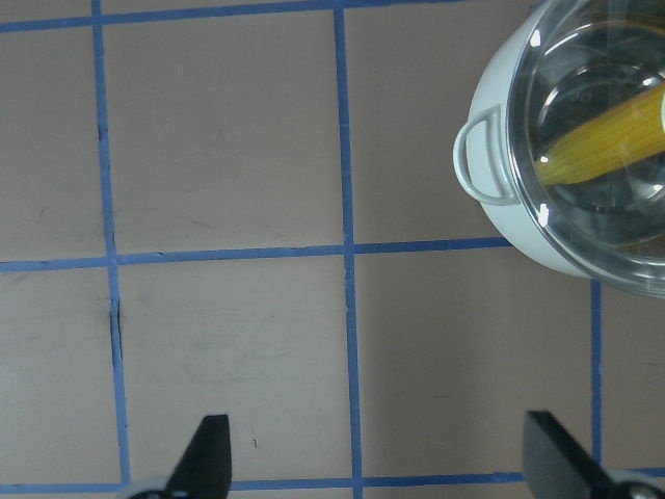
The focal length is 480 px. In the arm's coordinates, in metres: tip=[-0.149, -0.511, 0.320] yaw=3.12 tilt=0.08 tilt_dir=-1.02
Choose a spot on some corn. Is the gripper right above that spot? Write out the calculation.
Corn: pixel (627, 134)
Going straight down, the gripper lands at: (361, 296)
Gap right in the picture ≈ 0.206 m
Gap up in the picture ≈ 0.136 m
Picture right, in the arm's axes = (cos(yaw), sin(yaw)) = (cos(3.12), sin(3.12)) = (-1.000, 0.022)
Picture up, in the arm's axes = (-sin(yaw), cos(yaw)) = (-0.022, -1.000)
Move = gap right × picture right + gap up × picture up = 0.206 × (-1.000, 0.022) + 0.136 × (-0.022, -1.000) = (-0.209, -0.131) m
New position = tip + move = (-0.149, -0.511) + (-0.209, -0.131) = (-0.358, -0.642) m
Distance to move = √((-0.209)² + (-0.131)²) = 0.247 m
Lined up (within 0.02 m)? 0.247 ≥ 0.02, so no
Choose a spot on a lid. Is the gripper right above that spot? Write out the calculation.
Lid: pixel (585, 135)
Going straight down, the gripper lands at: (361, 296)
Gap right in the picture ≈ 0.178 m
Gap up in the picture ≈ 0.138 m
Picture right, in the arm's axes = (cos(yaw), sin(yaw)) = (cos(3.12), sin(3.12)) = (-1.000, 0.022)
Picture up, in the arm's axes = (-sin(yaw), cos(yaw)) = (-0.022, -1.000)
Move = gap right × picture right + gap up × picture up = 0.178 × (-1.000, 0.022) + 0.138 × (-0.022, -1.000) = (-0.181, -0.134) m
New position = tip + move = (-0.149, -0.511) + (-0.181, -0.134) = (-0.330, -0.645) m
Distance to move = √((-0.181)² + (-0.134)²) = 0.225 m
Lined up (within 0.02 m)? 0.225 ≥ 0.02, so no
